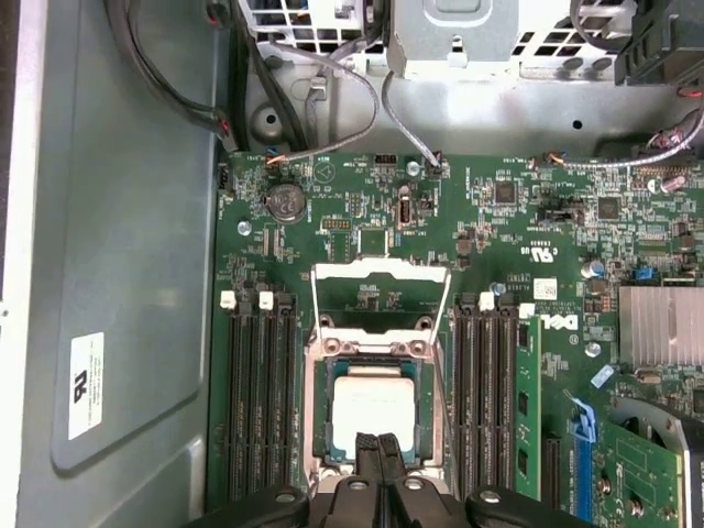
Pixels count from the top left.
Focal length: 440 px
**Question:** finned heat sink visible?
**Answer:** Yes.

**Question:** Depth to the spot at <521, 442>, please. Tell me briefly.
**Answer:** The depth is 22.2 centimetres.

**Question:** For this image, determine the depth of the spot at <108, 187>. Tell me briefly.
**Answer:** Roughly 14.5 centimetres.

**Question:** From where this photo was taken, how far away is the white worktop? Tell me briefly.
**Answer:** No white worktop in view, so I can't say.

